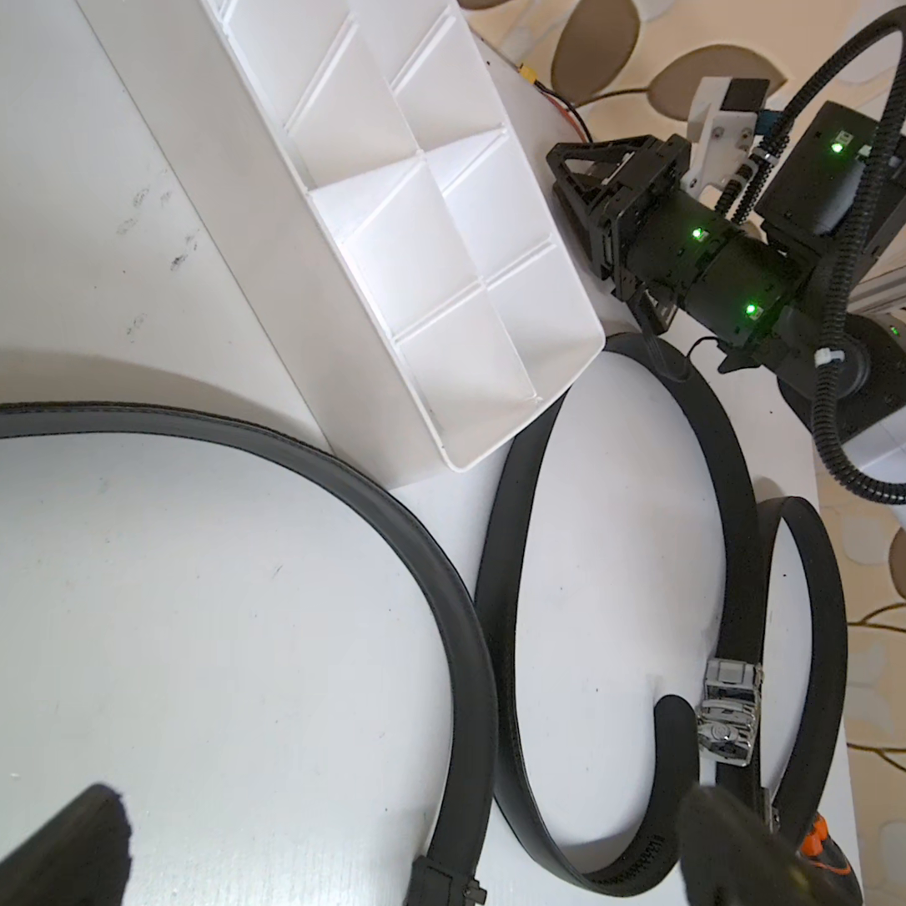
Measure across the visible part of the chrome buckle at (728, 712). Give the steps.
Real size ≈ 8.0 cm
Edges: (724, 763), (733, 660)
Size in the image = √((733 - 724)² + (763 - 660)²) = 103 px
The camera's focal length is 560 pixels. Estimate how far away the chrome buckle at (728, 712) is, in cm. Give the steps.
Distance = focal length · real size / size in the image = 560 · 8.0 / 103 = 43.5 cm
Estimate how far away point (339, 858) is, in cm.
26.9
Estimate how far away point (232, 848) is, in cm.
24.1
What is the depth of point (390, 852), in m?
0.285
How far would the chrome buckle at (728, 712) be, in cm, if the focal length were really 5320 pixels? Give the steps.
Distance = focal length · real size / size in the image = 5320 · 8.0 / 103 = 413.2 cm
